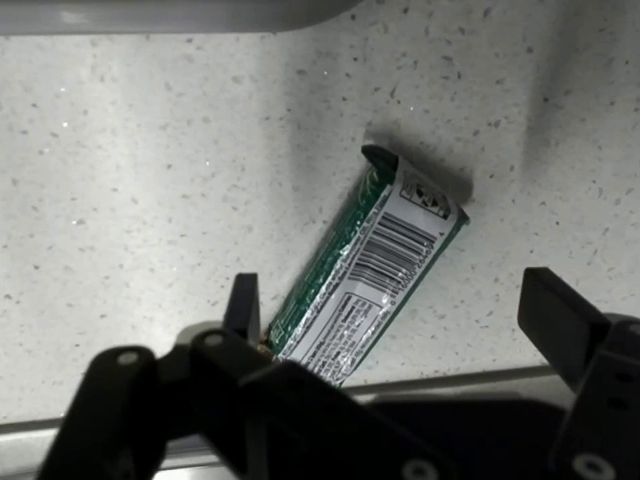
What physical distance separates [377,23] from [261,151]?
2.57 inches

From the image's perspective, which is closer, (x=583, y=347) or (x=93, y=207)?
(x=583, y=347)

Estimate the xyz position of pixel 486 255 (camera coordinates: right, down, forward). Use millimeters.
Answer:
(76, 7, 227)

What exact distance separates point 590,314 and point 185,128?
0.494 feet

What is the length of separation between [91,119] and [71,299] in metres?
0.09

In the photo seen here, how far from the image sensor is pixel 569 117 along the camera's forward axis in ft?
0.66

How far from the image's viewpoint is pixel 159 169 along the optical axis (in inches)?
7.69

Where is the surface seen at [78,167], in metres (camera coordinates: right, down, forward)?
(-0.098, -0.029, 0.192)

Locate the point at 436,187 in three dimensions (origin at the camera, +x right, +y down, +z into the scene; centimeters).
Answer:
(4.7, -2.2, 20.0)

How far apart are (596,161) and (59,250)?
0.766ft

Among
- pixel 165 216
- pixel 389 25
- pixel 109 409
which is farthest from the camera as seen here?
pixel 165 216

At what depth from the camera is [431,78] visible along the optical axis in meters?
0.19

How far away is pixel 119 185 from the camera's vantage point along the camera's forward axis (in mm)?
197

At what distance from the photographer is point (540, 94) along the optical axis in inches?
7.75

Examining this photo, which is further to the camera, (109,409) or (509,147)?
(509,147)

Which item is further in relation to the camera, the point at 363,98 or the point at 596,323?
the point at 363,98

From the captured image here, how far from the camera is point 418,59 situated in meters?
0.19

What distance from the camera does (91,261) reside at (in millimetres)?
210

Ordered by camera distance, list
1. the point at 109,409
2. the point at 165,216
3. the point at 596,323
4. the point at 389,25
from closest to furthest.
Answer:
the point at 109,409 < the point at 596,323 < the point at 389,25 < the point at 165,216

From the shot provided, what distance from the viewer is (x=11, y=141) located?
18.5 centimetres

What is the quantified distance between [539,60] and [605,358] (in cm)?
13.4

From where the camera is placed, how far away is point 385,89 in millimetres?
190

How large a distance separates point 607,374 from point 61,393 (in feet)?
0.79
